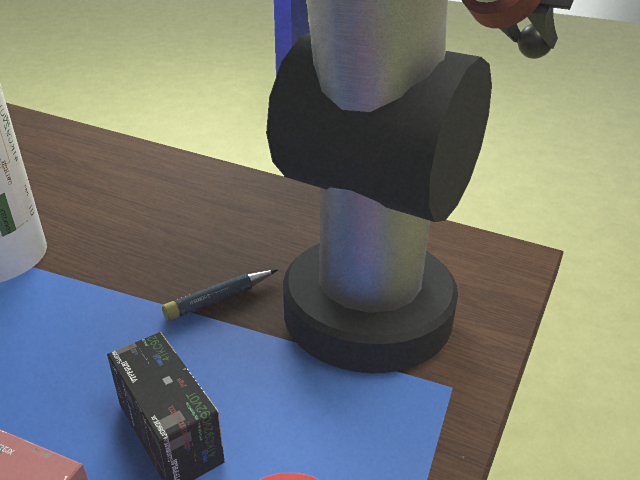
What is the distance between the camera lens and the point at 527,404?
4.272 feet

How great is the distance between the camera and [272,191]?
630 millimetres

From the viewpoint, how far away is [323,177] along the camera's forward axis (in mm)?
367

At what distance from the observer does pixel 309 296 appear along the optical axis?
429mm

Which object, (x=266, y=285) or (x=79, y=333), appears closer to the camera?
(x=79, y=333)

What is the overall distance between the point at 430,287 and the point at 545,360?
43.31 inches

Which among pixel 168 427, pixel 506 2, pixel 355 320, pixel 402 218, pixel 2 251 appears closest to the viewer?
pixel 168 427

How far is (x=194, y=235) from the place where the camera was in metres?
0.559

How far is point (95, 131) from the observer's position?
0.752 m

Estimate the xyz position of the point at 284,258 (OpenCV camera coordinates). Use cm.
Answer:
(-3.1, 1.6, 53.0)

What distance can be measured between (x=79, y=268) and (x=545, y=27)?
51.1 cm

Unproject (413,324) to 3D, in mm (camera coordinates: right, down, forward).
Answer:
(63, 57, 406)

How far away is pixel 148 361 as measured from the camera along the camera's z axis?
0.359 m

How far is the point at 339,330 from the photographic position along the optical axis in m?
0.401

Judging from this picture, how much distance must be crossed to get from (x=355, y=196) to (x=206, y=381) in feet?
0.531

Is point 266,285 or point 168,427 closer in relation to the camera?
point 168,427

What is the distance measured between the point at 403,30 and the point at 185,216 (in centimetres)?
34.5
